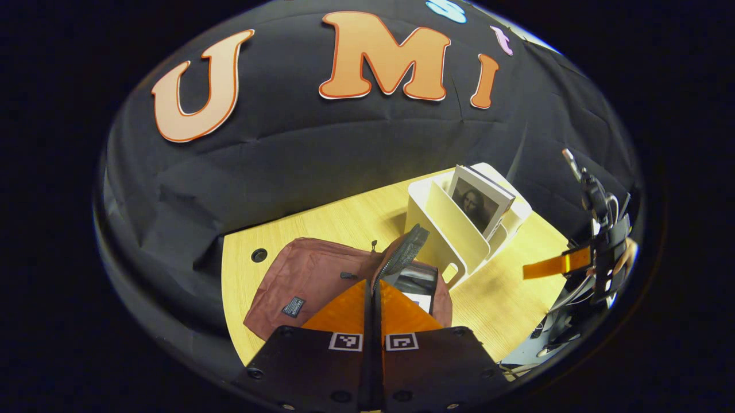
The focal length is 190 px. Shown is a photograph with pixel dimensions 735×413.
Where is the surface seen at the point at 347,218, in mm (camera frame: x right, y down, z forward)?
(-65, 27, 604)

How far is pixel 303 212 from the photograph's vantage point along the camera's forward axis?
0.62 m

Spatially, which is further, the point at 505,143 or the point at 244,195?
the point at 505,143

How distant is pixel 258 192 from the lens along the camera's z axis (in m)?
0.46

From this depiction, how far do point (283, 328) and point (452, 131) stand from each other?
745 millimetres

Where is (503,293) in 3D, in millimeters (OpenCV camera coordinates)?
(368, 251, 342)

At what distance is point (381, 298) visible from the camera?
10.9cm

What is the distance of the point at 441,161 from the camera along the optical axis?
68.9 centimetres

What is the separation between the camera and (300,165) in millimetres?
461

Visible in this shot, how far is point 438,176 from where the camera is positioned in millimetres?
459

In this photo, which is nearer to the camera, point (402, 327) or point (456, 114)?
point (402, 327)

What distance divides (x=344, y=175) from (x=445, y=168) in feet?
1.50

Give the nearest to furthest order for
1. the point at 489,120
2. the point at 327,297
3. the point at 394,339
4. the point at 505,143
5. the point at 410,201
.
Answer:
the point at 394,339
the point at 327,297
the point at 410,201
the point at 489,120
the point at 505,143

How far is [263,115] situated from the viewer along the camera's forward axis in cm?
30.3

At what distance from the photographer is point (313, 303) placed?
301 mm

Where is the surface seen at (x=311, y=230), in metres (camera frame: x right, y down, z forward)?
(-0.176, 0.071, 0.564)

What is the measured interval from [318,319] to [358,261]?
0.955 feet

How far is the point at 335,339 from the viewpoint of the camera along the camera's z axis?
0.06 m

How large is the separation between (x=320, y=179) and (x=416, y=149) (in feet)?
1.12

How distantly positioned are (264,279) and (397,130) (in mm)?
562

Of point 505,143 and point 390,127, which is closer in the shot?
point 390,127

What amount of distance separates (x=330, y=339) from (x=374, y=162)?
0.56 m

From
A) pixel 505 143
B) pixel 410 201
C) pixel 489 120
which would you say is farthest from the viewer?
pixel 505 143
